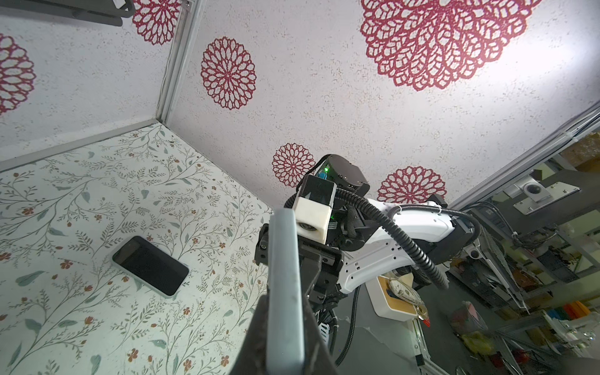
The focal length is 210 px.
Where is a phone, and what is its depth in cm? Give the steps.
Location: (140, 258)
Opposite edges: (122, 246), (180, 284)
Apparent span = sqrt((180 - 122)^2 + (284 - 246)^2) = 69 px
Real span ≈ 14.7 cm
Distance from the camera = focal length * real span / apparent span = 210 * 14.7 / 69 = 44.7 cm
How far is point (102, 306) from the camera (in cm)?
38.5
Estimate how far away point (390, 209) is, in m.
0.383
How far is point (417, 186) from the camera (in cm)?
71.4
